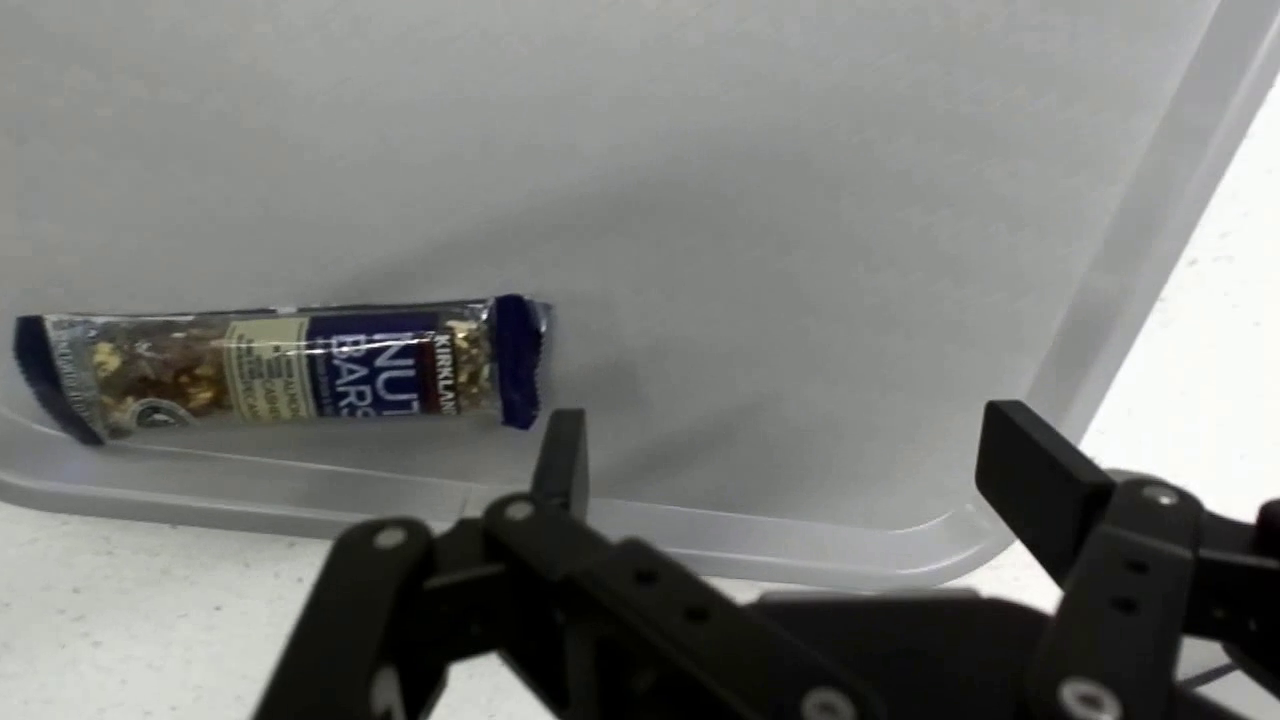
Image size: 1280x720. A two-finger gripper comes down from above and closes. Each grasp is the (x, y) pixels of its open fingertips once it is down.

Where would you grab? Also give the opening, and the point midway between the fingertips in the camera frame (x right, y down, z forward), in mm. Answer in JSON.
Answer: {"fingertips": [[281, 278], [316, 426]], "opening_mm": 54, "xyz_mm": [-115, 1, 242]}

